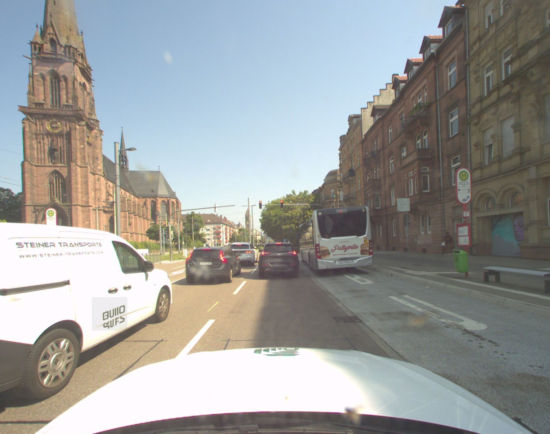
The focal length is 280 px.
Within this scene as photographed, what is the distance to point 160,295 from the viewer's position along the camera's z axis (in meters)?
5.32

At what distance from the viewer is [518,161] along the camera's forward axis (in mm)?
15462

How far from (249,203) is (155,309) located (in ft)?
152

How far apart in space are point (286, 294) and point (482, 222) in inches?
658

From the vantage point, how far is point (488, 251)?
1810cm

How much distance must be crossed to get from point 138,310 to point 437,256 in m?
20.2

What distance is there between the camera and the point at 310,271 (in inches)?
591

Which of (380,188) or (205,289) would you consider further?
(380,188)

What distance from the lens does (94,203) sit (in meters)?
70.6

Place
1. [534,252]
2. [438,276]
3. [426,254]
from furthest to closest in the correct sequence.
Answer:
[426,254], [534,252], [438,276]

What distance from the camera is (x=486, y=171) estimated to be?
1793cm

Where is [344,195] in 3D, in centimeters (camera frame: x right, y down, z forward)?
(1310, -393, 5300)

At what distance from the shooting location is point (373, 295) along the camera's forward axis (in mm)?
7537

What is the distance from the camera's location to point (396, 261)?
60.0 feet

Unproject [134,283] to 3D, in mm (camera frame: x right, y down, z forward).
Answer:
(-2303, 1069, 4435)

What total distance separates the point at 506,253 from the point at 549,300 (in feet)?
48.7

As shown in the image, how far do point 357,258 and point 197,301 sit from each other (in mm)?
7436

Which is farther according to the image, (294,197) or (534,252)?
(294,197)

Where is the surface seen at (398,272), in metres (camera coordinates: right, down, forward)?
(4.83, 2.17, 10.70)

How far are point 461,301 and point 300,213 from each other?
204 ft

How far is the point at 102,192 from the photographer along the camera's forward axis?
240 feet

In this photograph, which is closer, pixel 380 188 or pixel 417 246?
pixel 417 246

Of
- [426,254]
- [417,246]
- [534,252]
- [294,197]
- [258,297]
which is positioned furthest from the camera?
[294,197]
